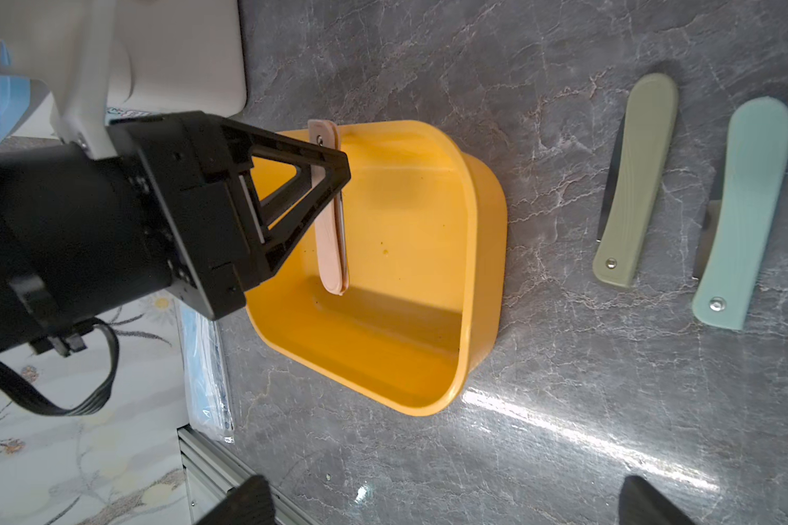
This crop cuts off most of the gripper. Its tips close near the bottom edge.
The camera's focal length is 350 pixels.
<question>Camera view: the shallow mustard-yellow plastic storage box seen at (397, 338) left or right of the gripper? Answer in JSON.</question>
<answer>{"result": "left"}</answer>
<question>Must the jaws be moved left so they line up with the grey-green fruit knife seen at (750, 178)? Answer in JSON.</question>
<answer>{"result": false}</answer>
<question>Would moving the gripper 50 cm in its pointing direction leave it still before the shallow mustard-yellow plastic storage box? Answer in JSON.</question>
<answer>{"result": false}</answer>
